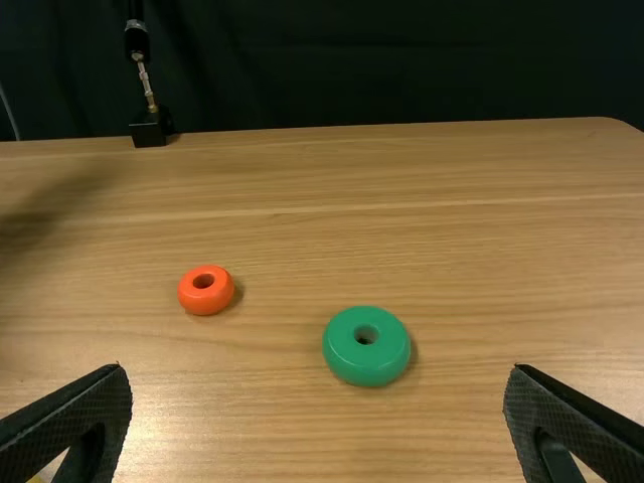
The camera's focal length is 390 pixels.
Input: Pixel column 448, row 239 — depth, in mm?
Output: That's 368 millimeters.
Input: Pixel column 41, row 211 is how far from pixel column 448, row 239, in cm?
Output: They're about 43.8 centimeters apart.
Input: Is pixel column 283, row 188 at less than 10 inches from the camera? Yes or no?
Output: No
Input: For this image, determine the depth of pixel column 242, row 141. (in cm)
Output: Approximately 57.0 centimeters.
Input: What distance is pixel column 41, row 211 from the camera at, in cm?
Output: Estimated at 43.4 centimeters.
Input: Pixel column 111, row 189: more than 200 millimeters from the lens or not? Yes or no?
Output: Yes
